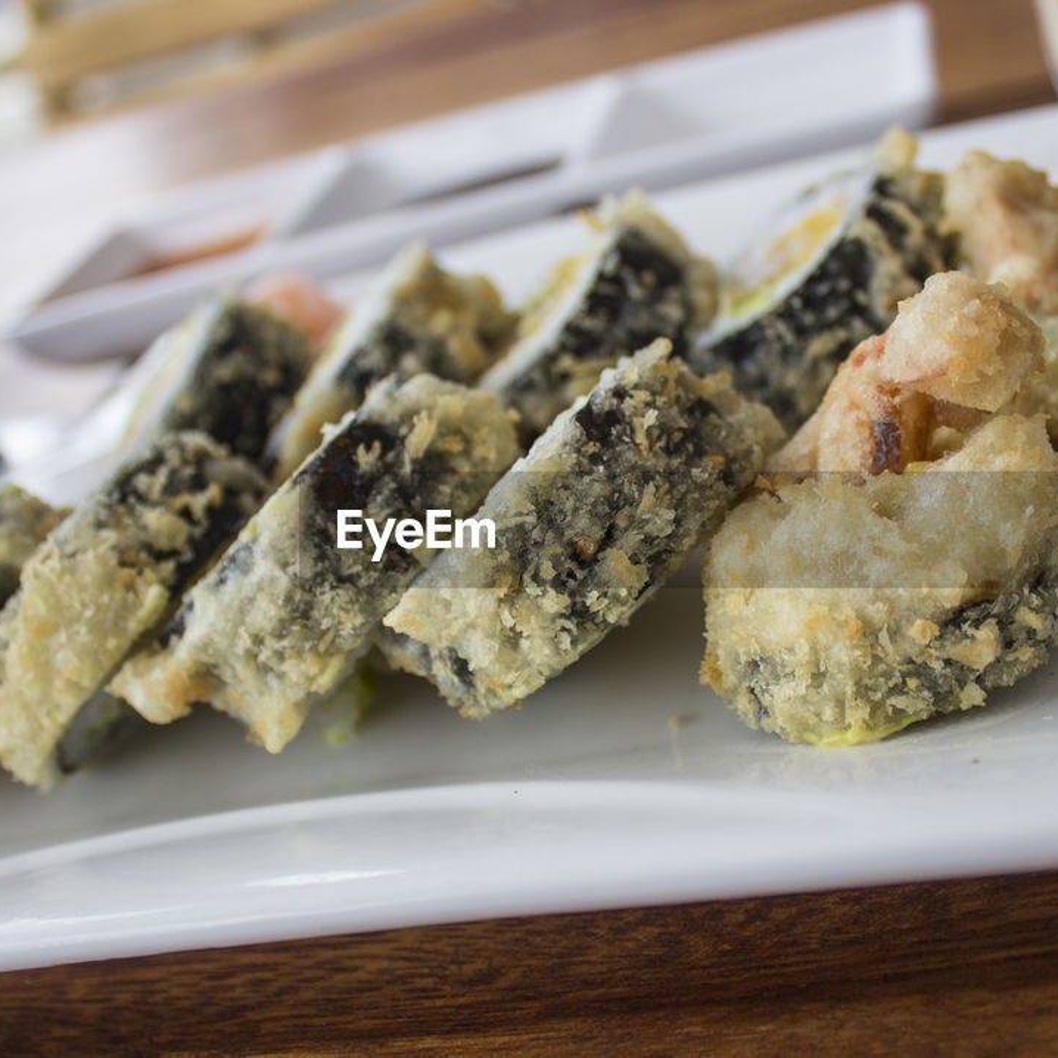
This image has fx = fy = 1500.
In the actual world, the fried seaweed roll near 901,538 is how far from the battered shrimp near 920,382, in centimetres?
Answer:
1.7cm
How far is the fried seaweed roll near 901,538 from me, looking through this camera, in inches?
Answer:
6.3in
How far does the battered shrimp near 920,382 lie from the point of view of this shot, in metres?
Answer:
0.162m
